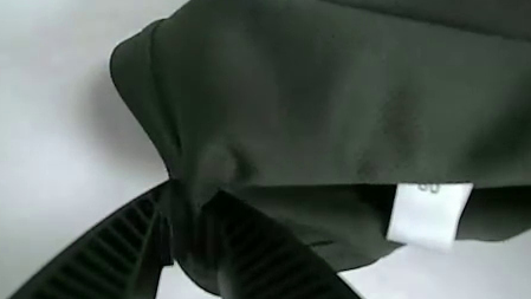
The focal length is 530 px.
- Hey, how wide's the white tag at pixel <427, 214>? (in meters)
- around 0.020 m
